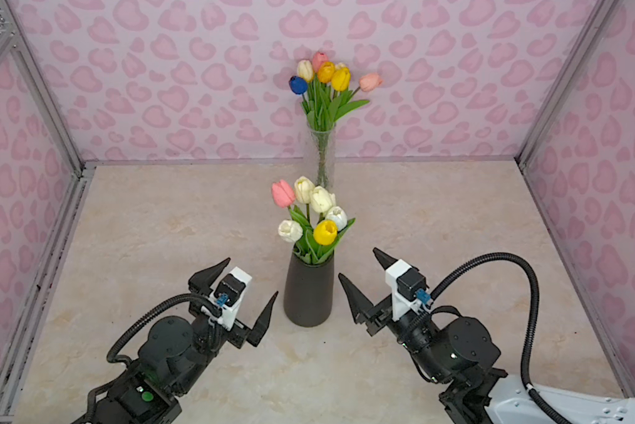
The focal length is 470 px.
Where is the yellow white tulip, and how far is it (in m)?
(305, 69), 0.964 m
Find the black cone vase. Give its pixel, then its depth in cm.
(308, 296), 92.5 cm
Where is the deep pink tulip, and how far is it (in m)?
(283, 194), 0.761 m
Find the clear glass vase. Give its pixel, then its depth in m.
(322, 136), 1.038 m
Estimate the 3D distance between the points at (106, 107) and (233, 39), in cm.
36.2
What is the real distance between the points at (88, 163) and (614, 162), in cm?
123.1
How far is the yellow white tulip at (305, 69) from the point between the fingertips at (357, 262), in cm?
43.4
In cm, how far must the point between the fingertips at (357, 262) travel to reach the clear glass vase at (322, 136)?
37.9
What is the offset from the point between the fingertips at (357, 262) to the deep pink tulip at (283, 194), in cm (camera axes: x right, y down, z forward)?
-11.7, -10.9, 1.5
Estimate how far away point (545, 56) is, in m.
1.04
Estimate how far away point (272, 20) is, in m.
0.97
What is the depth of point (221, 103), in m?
1.12
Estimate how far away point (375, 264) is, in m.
1.04
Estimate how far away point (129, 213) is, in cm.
113.0
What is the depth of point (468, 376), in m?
0.61
